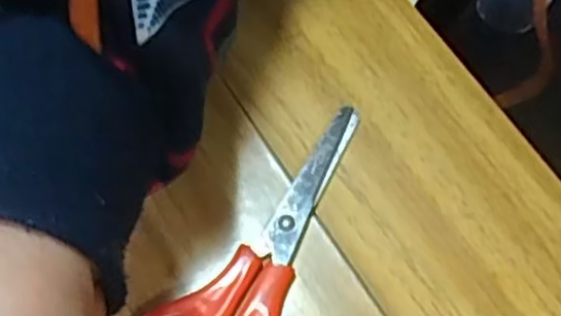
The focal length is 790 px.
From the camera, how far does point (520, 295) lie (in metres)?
0.253

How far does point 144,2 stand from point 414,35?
0.424 feet

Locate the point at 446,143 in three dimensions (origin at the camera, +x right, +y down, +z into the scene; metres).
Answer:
(0.058, -0.005, 0.277)

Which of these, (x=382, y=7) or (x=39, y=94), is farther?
(x=382, y=7)

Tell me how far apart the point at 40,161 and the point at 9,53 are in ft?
0.100

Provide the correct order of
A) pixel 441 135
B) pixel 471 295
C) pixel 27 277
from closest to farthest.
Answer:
pixel 27 277
pixel 471 295
pixel 441 135

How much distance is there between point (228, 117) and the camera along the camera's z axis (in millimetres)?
281

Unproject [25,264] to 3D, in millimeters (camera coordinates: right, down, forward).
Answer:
(-57, 24, 175)

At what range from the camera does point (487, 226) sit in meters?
0.263

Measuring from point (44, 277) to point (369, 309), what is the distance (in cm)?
11.2

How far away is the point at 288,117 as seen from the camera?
0.927 ft

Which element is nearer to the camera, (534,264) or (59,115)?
(59,115)

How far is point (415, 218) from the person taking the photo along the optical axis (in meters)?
0.265

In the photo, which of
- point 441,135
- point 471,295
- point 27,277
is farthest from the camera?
point 441,135

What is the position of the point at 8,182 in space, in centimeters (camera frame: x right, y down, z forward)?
(-6.2, 0.6, 18.1)

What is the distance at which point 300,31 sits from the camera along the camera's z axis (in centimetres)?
29.9

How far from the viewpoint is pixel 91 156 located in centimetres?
19.2

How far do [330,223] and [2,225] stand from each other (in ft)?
0.386

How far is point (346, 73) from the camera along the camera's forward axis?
11.44 inches

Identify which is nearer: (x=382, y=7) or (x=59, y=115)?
(x=59, y=115)

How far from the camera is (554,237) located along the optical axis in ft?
0.856

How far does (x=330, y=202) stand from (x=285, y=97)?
0.044 meters

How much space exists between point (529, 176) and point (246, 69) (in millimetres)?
107
